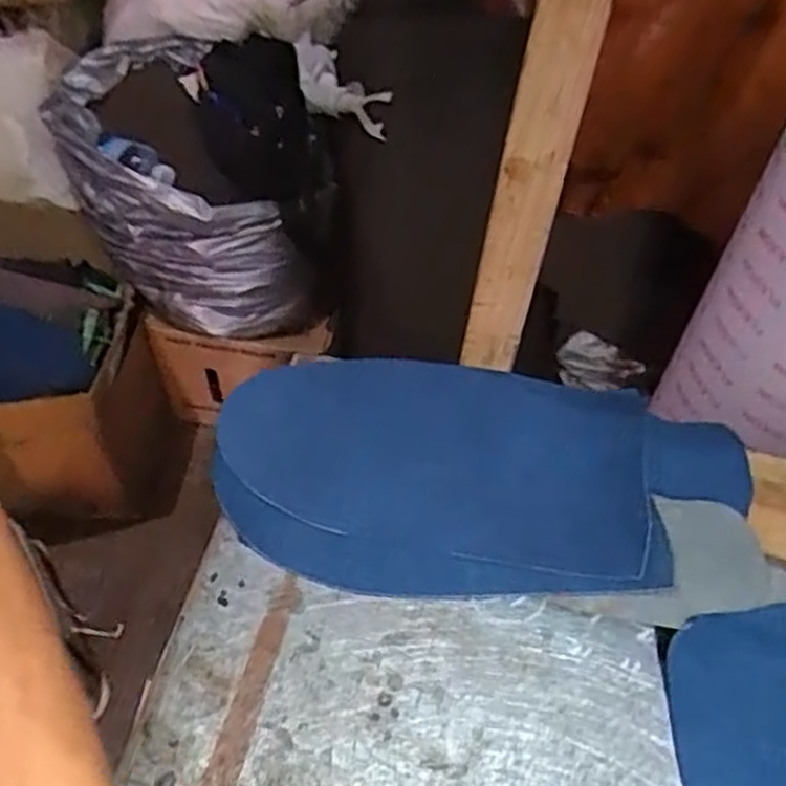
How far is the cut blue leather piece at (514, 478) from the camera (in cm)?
53.5
